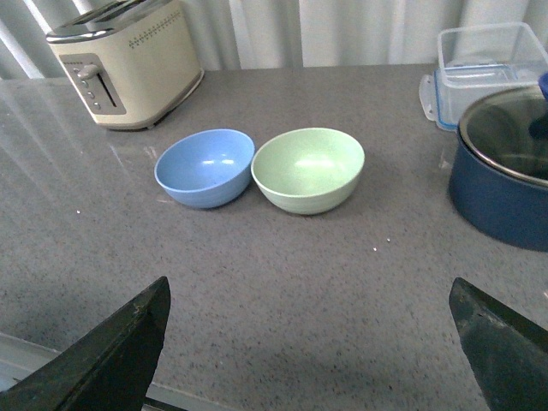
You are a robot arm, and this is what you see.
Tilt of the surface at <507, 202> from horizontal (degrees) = 86
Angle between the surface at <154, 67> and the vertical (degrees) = 0
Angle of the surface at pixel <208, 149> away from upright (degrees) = 35
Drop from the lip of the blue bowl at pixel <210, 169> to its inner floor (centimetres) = 5.0
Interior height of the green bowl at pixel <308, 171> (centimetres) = 5.4
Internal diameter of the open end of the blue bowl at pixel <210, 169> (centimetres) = 12.9
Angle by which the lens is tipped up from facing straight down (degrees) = 47
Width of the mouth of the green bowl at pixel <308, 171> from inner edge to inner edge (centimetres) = 12.9
